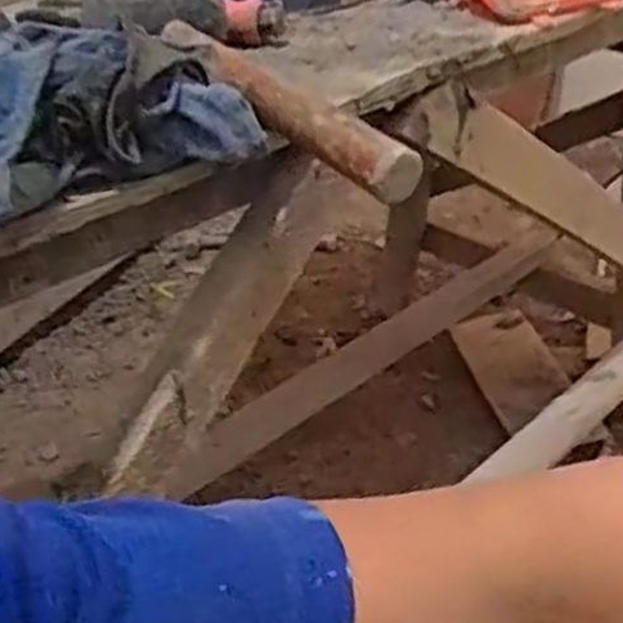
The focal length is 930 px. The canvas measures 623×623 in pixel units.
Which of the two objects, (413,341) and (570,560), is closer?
(570,560)

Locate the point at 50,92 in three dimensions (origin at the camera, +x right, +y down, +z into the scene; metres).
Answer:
(-0.125, -0.105, 0.444)

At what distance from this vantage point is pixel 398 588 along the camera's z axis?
0.269 m

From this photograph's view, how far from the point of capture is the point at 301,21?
2.419ft

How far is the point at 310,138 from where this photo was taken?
509mm

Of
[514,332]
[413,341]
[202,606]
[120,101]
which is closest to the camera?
[202,606]

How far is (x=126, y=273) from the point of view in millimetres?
1701

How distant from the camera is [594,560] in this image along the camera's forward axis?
265 millimetres

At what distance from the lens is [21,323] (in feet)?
4.612

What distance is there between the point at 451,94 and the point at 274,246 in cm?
19.1

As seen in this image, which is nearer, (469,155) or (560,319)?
(469,155)

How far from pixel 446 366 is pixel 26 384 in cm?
64.4

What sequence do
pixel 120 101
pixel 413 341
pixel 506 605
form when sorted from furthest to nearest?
pixel 413 341, pixel 120 101, pixel 506 605

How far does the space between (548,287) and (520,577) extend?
104.0 centimetres

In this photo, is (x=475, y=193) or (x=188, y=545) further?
(x=475, y=193)

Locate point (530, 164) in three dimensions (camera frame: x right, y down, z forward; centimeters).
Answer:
(17.7, -11.9, 77.0)

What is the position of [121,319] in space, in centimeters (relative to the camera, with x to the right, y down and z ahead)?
(-33.6, 1.5, 163.3)

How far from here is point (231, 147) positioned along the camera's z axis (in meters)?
0.508

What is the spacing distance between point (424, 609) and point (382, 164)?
26.4 cm

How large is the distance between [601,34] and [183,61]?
50.2cm

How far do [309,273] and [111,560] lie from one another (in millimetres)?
1403

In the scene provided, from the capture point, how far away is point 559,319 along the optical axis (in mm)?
1547

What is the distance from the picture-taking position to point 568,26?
2.536 feet
